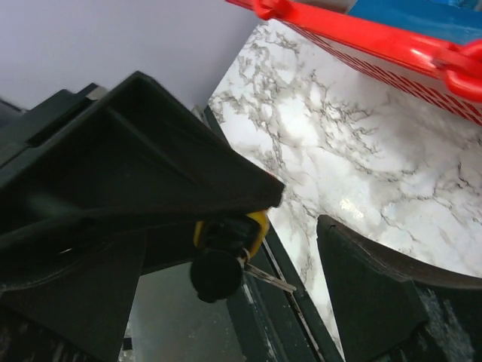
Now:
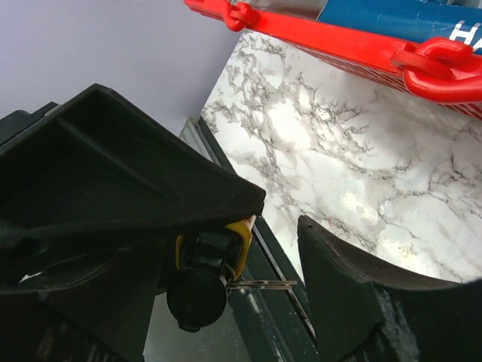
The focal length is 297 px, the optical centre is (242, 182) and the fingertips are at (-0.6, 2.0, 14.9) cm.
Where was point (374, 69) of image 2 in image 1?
[402, 69]
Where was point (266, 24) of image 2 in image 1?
[296, 15]
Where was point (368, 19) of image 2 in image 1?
[400, 20]
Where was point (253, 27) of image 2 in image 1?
[283, 17]
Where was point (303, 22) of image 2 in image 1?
[336, 15]
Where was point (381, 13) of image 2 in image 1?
[413, 14]
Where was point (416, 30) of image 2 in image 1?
[448, 34]
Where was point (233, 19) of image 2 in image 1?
[263, 7]
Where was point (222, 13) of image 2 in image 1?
[252, 1]
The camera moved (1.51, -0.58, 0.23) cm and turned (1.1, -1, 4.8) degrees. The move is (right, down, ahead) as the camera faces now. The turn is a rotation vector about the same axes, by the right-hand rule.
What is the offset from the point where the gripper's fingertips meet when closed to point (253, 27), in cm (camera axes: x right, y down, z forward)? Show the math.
Match in image 1: (283, 17)
Lens distortion: small
With the camera's turn undone = (283, 17) rotated by (-1.1, 1, -4.8) degrees = (274, 21)
Disparity in x = 274 - 253 = 21 px
Pixels from centre = 274 - 242 = 32 px
Depth = (focal length · move right - pixels from centre · move ahead) / disparity = (297 · 1.51 - 32 · 0.23) / 21 = (448.47 - 7.36) / 21 = 441.11 / 21 = 21.0 cm
Right of the camera ≈ 0.7 cm
Down from the camera ≈ -11.1 cm
From the fingertips = (right, down, depth) - fingertips = (0.7, -11.1, 21.0) - (-0.6, 2.0, 14.9) = (1.3, -13.1, 6.1) cm
Between the fingers? no
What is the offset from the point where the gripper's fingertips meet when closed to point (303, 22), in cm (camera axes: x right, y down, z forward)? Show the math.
Match in image 1: (336, 15)
Lens distortion: small
With the camera's turn undone = (336, 15) rotated by (-1.1, 1, -4.8) degrees = (327, 14)
Disparity in x = 327 - 303 = 24 px
Pixels from centre = 327 - 242 = 85 px
Depth = (focal length · move right - pixels from centre · move ahead) / disparity = (297 · 1.51 - 85 · 0.23) / 24 = (448.47 - 19.55) / 24 = 428.92 / 24 = 17.9 cm
Right of the camera = (x - centre x) · depth / focal length = (303 - 242) · 17.9 / 297 = 3.7 cm
Down from the camera = (y - centre y) · depth / focal length = (22 - 182) · 17.9 / 297 = -9.6 cm
From the fingertips = (right, down, depth) - fingertips = (3.7, -9.6, 17.9) - (-0.6, 2.0, 14.9) = (4.3, -11.6, 3.0) cm
Between the fingers? no
